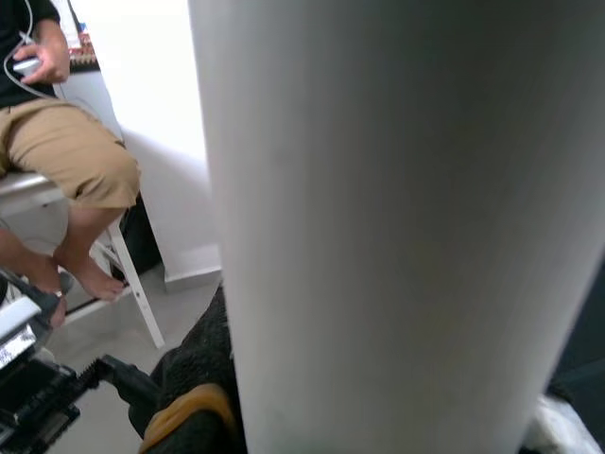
[request] Quick one: depth of pixel (236,395)? Use millimeters. Answer in JSON.
[reply] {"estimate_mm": 71}
[request] Judging from the image, how far is pixel (285,320) from pixel (557,406)? Use millimeters. Answer in JSON.
[reply] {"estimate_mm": 51}
[request] Tell me if pixel (229,163) is nearer to the camera than 30 mm. Answer in JSON.
[reply] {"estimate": false}
[request] I'd like the distance from the camera to pixel (308,335). Use millimeters. Answer in JSON.
[reply] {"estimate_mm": 60}
[request] Please report the distance between the lens and pixel (272,359). Use millimeters. Answer in JSON.
[reply] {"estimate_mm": 65}
